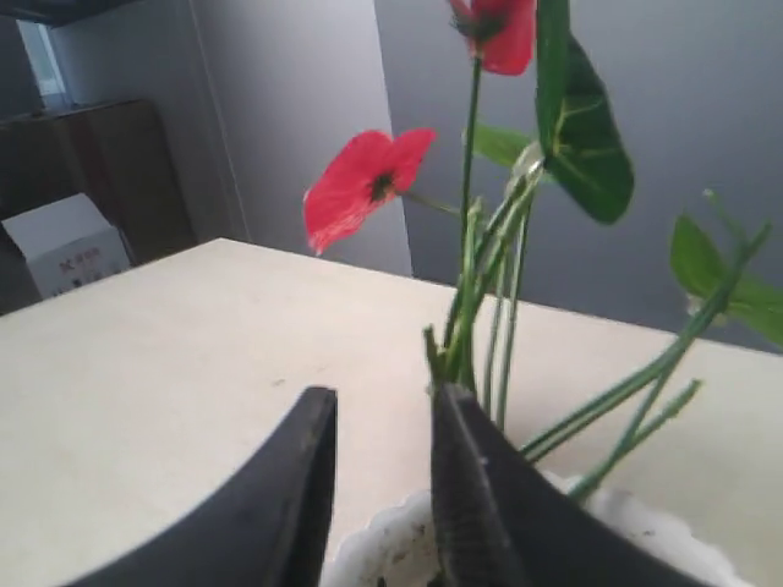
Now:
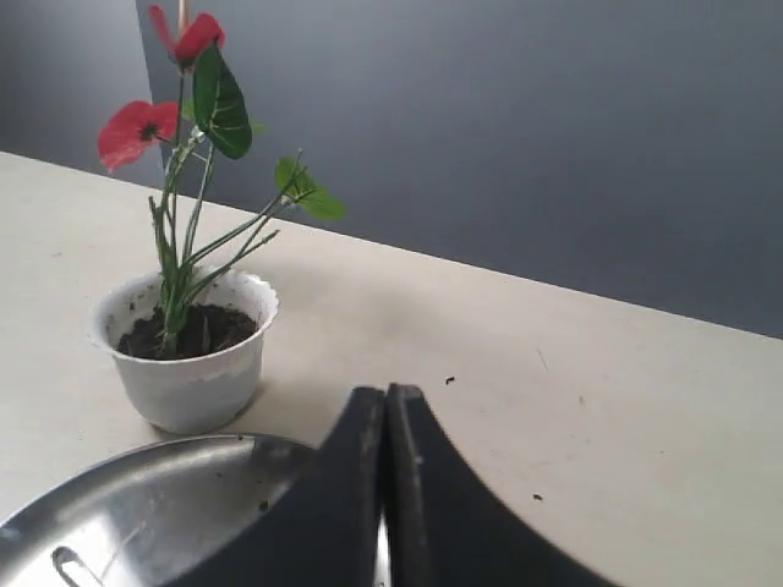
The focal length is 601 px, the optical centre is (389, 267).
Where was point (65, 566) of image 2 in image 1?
out of view
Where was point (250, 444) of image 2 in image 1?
out of view
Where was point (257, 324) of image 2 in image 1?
out of view
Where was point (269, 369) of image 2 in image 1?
out of view
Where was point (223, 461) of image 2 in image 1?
out of view
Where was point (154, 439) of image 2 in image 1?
out of view
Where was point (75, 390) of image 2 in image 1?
out of view
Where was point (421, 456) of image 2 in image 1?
on the gripper
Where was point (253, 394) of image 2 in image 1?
out of view
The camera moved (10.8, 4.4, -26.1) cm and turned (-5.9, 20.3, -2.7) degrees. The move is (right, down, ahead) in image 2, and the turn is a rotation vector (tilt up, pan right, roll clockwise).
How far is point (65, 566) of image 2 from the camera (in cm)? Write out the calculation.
In image 1: out of view, so can't triangulate
Depth by eye ~ 33.6 cm
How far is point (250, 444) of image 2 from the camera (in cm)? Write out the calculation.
In image 1: out of view, so can't triangulate
Depth by eye ~ 40.4 cm
